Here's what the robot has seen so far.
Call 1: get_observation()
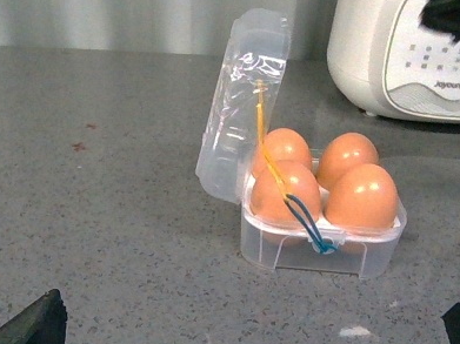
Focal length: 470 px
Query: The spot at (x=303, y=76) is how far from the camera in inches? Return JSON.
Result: {"result_in": 26.7}
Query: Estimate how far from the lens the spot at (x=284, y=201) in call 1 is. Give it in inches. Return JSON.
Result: {"result_in": 10.4}
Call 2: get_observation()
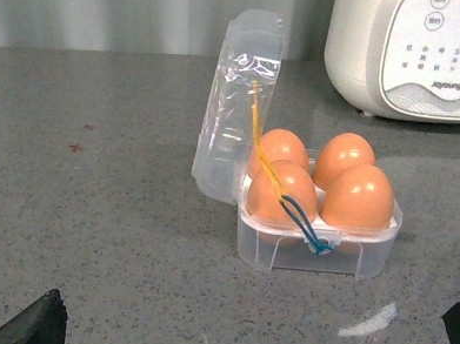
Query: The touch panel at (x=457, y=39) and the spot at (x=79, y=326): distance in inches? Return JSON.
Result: {"result_in": 16.0}
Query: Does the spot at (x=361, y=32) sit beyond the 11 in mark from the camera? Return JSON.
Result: {"result": true}
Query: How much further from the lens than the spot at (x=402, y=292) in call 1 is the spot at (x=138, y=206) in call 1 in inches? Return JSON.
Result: {"result_in": 2.5}
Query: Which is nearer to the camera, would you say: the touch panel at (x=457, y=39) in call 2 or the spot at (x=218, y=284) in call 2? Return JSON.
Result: {"result": "spot at (x=218, y=284) in call 2"}
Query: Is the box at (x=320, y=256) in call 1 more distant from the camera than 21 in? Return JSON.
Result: {"result": false}
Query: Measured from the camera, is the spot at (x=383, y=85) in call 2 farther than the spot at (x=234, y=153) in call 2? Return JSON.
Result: {"result": true}
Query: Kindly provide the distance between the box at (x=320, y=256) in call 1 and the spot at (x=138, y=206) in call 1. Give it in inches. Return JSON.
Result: {"result_in": 5.4}
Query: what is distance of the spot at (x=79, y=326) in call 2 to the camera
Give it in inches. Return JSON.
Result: {"result_in": 9.2}
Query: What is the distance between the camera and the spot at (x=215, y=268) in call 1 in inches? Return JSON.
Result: {"result_in": 11.1}
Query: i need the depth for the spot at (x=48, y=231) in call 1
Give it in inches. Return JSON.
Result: {"result_in": 12.0}
